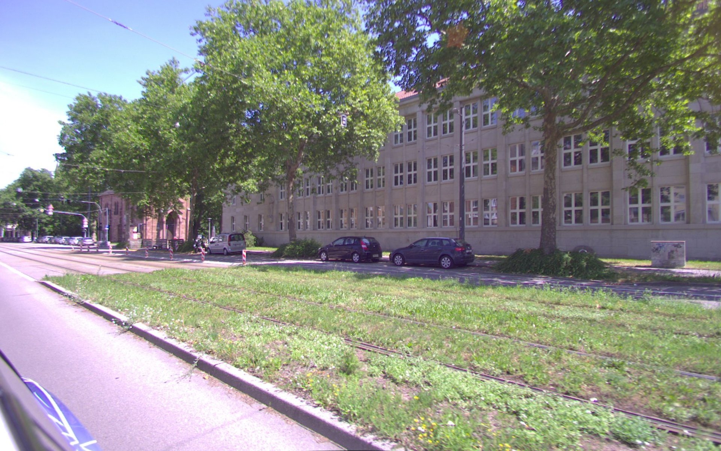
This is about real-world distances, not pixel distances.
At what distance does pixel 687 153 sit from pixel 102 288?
25.8 meters

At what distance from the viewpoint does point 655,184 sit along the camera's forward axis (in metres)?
20.2

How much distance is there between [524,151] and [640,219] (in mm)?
9831

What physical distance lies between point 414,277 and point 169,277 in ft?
22.7

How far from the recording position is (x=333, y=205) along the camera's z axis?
3674 centimetres

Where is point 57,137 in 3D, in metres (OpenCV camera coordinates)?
(-35.74, -10.12, 45.05)

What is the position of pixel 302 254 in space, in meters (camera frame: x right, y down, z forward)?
(-3.45, 1.94, 24.71)

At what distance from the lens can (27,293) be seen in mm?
8545

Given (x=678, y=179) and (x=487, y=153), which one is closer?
(x=678, y=179)

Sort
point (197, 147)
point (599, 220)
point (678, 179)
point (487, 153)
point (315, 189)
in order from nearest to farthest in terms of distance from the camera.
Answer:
point (678, 179) → point (599, 220) → point (197, 147) → point (487, 153) → point (315, 189)

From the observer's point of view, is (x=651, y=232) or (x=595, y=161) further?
(x=595, y=161)

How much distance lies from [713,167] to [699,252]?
164 inches

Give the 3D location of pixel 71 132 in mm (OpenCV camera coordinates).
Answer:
(-33716, -10648, 44562)

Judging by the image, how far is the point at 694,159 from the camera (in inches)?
747

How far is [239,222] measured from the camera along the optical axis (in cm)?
4867

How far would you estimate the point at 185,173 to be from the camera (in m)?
37.1

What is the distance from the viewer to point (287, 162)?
86.7 feet

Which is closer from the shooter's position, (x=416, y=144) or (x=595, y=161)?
(x=595, y=161)

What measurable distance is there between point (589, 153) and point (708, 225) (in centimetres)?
671

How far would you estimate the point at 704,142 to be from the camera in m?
18.9

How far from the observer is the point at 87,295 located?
739cm

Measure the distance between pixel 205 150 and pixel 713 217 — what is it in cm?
2870

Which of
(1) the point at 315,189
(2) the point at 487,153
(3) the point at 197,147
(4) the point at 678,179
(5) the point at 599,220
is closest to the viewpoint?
(4) the point at 678,179
